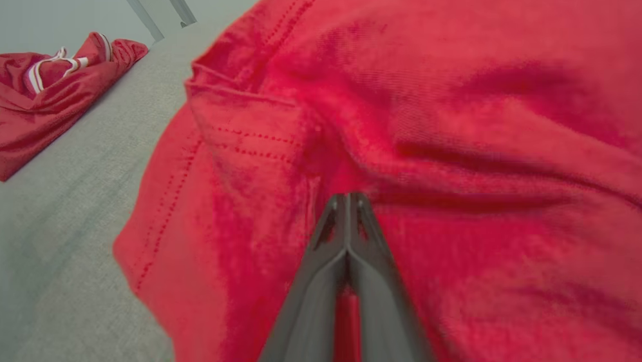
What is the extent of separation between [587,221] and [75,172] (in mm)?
321

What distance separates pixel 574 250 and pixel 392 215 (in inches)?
1.73

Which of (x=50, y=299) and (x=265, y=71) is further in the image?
(x=50, y=299)

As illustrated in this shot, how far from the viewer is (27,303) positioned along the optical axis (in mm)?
186

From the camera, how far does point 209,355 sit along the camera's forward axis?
0.271 feet

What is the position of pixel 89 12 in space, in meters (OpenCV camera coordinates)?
(-0.572, -0.417, 0.788)

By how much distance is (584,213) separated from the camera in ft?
0.218

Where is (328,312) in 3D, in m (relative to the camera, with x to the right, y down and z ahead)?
(0.002, 0.028, 0.067)

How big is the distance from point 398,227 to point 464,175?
0.94 inches

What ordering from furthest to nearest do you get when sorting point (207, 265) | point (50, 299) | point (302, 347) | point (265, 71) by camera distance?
point (50, 299) → point (265, 71) → point (207, 265) → point (302, 347)

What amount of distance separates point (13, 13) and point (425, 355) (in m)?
0.999

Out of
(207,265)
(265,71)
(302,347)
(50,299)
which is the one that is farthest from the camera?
(50,299)

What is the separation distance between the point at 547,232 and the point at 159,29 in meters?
1.116

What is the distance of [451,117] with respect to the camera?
0.078 meters

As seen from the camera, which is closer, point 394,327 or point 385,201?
point 394,327

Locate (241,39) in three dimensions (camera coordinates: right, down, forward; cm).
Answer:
(-3.1, -5.5, 12.4)

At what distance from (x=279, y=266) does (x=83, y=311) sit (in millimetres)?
134

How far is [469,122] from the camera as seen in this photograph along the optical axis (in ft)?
0.251

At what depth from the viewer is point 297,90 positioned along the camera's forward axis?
0.114m

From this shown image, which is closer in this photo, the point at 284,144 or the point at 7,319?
the point at 284,144

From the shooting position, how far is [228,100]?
0.108 m

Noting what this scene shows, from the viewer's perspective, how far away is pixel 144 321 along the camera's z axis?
0.141 metres

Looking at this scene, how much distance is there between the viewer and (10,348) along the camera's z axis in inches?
6.76
